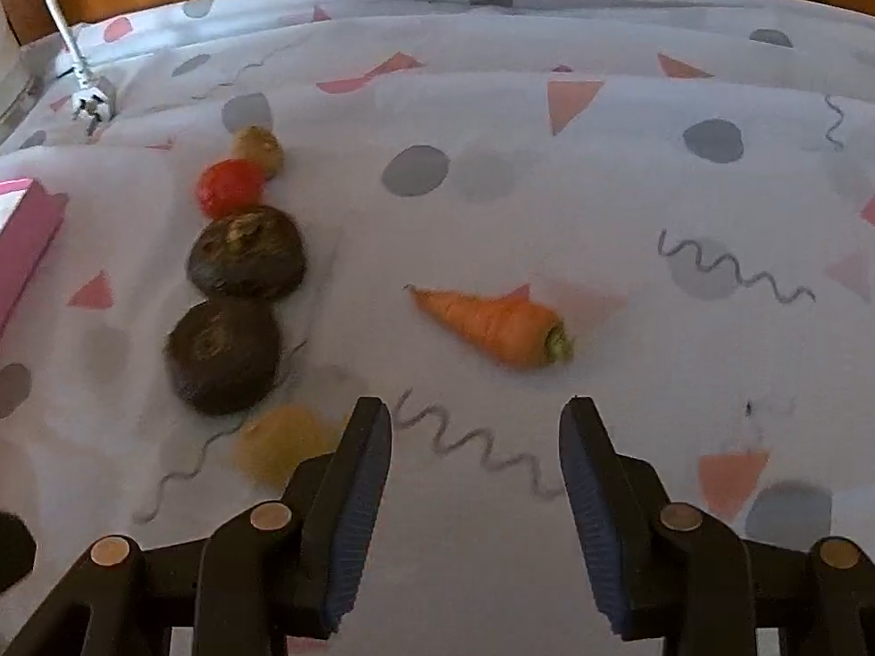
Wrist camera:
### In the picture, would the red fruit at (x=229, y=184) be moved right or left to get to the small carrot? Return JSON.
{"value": "right"}

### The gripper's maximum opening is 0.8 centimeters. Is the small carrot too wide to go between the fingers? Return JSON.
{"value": true}

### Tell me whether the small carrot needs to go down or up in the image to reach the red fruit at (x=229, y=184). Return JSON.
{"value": "up"}

